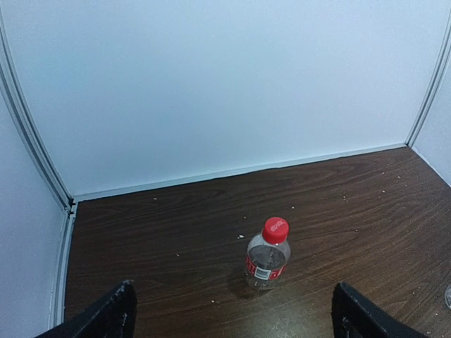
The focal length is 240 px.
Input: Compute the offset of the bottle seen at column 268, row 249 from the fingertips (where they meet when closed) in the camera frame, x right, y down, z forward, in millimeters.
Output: (47, 41, 199)
